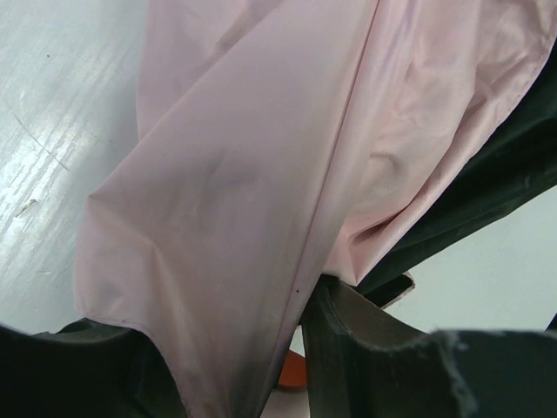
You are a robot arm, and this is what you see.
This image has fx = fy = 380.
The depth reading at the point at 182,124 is 10.6 centimetres.
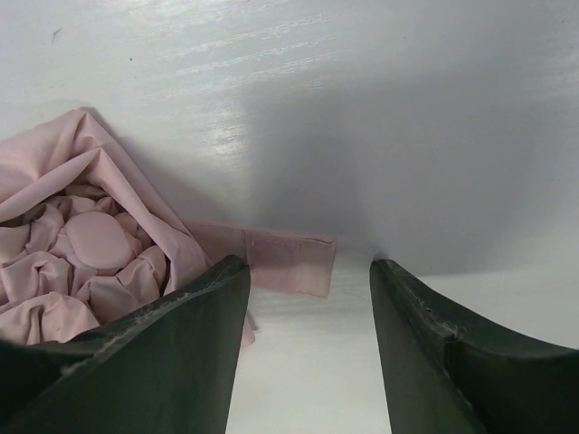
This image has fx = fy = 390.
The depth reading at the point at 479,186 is 12.2 centimetres.
